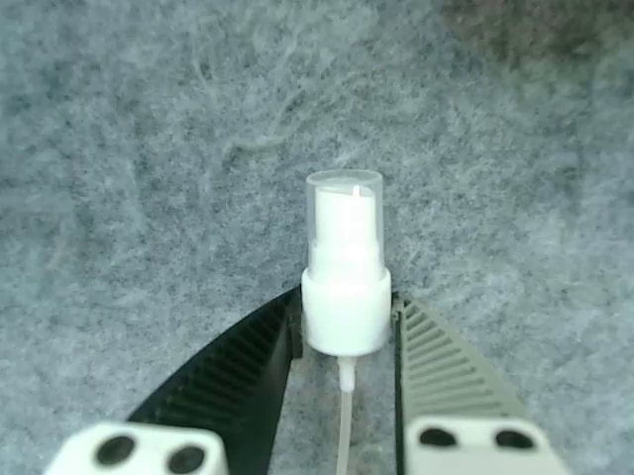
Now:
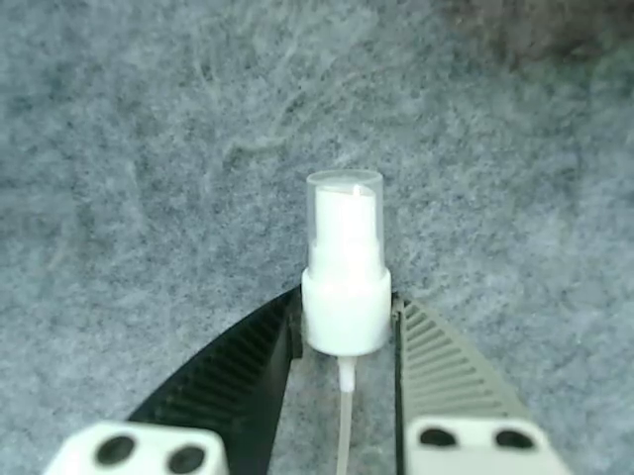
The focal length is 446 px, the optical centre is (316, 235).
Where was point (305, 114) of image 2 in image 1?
[305, 113]
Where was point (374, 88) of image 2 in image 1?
[375, 87]
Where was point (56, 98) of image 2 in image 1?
[54, 97]
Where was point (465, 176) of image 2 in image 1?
[465, 175]
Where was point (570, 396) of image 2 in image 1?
[569, 394]
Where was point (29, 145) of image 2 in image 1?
[27, 145]
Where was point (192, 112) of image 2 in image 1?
[191, 111]
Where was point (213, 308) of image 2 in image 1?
[213, 307]
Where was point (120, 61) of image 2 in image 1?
[118, 60]
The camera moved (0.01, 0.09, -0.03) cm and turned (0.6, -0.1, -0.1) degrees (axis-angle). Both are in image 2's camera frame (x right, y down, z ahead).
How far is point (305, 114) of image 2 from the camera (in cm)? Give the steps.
Same point in image 1: (305, 113)
Lens distortion: small
Corrected for the turn = (305, 113) rotated by (-0.6, 0.1, 0.1) degrees = (306, 118)
Parallax in y = 118 - 114 = 4 px, too small to triangulate
Estimated depth ≈ 9.8 cm
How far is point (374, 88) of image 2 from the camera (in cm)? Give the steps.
Same point in image 1: (375, 87)
Lens distortion: small
Corrected for the turn = (375, 87) rotated by (-0.6, 0.1, 0.1) degrees = (376, 92)
Parallax in y = 92 - 88 = 4 px, too small to triangulate
Estimated depth ≈ 9.5 cm
